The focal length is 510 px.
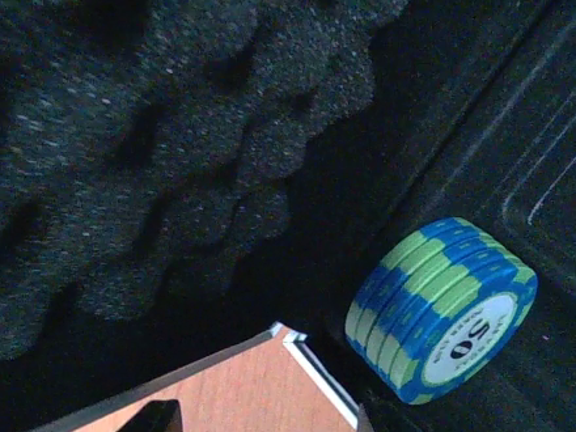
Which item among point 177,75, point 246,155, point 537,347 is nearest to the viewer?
point 177,75

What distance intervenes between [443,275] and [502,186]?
0.092 ft

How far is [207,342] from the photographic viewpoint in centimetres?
10.4

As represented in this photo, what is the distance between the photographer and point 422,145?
0.108 m

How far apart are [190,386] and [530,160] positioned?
146 millimetres

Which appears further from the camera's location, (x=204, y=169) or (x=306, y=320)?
(x=306, y=320)

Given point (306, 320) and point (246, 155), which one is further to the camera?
point (306, 320)

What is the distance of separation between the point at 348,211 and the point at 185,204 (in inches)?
1.57

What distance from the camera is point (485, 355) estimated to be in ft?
0.393

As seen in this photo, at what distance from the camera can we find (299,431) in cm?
16.4

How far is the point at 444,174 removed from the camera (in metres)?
0.108

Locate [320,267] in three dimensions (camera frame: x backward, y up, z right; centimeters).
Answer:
(-11.8, -1.2, 0.7)

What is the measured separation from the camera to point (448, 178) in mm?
108

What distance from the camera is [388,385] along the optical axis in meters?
0.112

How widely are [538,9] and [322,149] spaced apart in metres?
0.049

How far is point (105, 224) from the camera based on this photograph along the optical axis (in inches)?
2.84

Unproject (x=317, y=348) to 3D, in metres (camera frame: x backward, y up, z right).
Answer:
(-0.127, -0.033, 0.007)

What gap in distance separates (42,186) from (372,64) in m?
0.068

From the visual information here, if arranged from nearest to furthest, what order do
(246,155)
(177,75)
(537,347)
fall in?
1. (177,75)
2. (246,155)
3. (537,347)

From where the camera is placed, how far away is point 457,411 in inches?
4.70

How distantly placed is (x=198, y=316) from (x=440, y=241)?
5.2cm

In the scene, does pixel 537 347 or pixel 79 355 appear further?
pixel 537 347

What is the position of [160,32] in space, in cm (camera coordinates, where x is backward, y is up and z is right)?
(-6.3, 2.2, -1.6)
